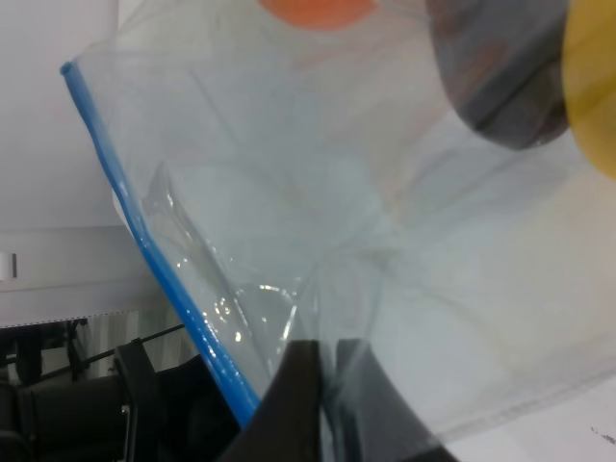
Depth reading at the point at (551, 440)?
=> Roughly 9.6 cm.
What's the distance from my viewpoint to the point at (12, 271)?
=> 149.0 cm from the camera.
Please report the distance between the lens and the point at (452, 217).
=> Approximately 28.2 cm.
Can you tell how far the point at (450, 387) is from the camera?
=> The point at (450, 387) sits about 27.4 cm away.
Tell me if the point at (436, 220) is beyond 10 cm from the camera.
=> yes
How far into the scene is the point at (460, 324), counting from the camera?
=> Estimated at 27.2 cm.
